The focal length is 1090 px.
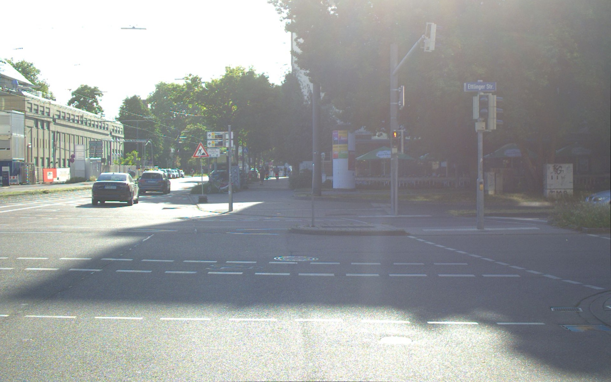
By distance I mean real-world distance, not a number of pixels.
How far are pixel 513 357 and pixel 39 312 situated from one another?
17.1ft

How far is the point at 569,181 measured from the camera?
46.8 m

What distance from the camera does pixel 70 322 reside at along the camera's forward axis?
11149 millimetres

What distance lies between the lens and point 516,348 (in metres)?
10.0

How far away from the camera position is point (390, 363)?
9222 millimetres

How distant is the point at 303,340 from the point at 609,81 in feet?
112

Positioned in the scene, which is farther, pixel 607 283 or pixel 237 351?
pixel 607 283

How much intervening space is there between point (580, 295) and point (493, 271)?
3.00m

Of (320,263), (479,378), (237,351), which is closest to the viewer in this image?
(479,378)

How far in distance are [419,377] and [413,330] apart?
98.9 inches

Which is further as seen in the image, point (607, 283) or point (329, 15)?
point (329, 15)

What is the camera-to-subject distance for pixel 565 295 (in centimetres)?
1429

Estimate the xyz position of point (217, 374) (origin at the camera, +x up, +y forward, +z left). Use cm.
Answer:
(-144, 846, 66)

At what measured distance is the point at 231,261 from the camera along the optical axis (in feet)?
60.6

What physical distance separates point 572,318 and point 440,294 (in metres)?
2.44

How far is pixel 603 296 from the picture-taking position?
46.3 feet

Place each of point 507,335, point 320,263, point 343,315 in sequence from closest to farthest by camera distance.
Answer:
point 507,335
point 343,315
point 320,263

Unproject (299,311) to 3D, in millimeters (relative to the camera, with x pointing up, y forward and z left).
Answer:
(-1387, 12260, 46)

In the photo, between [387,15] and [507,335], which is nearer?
[507,335]

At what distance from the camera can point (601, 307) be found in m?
13.0

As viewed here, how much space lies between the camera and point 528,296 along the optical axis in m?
14.2

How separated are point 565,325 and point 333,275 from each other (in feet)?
17.8

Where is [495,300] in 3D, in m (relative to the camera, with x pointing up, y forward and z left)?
(-1.41, 13.76, -2.42)
